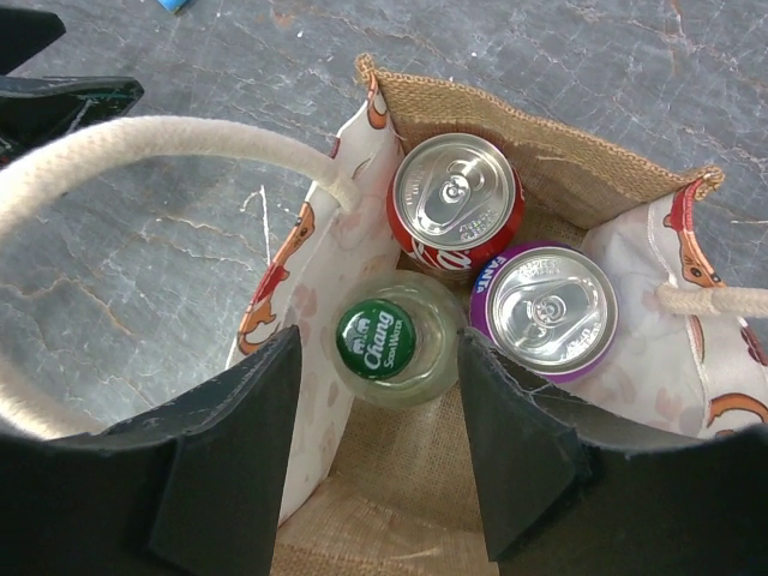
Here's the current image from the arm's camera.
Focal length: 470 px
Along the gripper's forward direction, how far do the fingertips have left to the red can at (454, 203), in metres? 0.079 metres
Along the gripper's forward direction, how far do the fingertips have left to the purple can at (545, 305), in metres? 0.037 metres
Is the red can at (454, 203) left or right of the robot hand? right
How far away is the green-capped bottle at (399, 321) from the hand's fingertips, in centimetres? 1.0 centimetres
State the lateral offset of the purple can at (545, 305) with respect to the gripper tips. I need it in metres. right 0.070 metres
